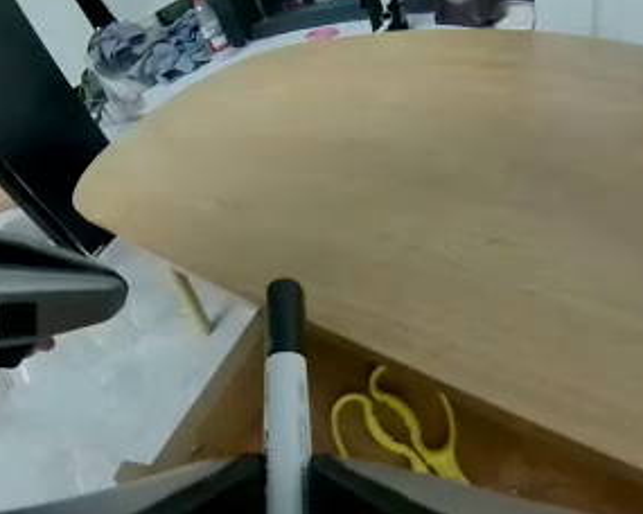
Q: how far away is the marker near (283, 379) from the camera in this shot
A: 0.12 meters
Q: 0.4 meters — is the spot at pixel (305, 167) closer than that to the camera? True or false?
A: True
